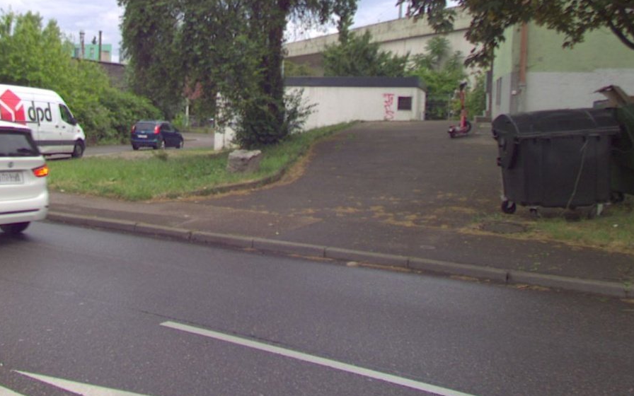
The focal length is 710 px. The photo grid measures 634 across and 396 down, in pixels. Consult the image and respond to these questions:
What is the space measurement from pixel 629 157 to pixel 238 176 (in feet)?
20.4

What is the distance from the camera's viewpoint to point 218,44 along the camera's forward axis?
1527cm

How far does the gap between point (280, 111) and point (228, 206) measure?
692 centimetres

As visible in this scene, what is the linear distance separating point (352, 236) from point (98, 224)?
3.74 meters

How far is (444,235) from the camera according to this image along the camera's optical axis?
31.0ft

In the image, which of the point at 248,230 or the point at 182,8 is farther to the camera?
the point at 182,8

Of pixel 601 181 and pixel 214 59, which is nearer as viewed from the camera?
pixel 601 181

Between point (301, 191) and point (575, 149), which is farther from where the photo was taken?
point (301, 191)

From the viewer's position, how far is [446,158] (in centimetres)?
1493

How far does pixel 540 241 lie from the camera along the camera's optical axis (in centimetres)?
919

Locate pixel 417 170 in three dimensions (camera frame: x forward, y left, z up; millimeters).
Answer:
(14079, -1833, 536)

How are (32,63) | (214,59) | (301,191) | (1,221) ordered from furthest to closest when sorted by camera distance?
1. (32,63)
2. (214,59)
3. (301,191)
4. (1,221)

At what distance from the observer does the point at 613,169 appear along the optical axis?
1015cm

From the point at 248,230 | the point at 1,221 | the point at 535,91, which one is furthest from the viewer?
the point at 535,91

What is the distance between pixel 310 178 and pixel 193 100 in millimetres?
3318

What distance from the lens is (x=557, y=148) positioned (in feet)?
32.9

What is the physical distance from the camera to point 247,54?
14.9 meters

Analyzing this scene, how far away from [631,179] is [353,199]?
386 centimetres

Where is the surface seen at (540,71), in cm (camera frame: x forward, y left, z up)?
(1612, -462, 266)

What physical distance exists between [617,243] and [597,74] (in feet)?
25.7

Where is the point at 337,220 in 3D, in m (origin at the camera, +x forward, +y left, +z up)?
(10.48, -0.25, -0.31)

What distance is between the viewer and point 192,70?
15352 mm

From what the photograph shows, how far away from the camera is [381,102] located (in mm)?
32656
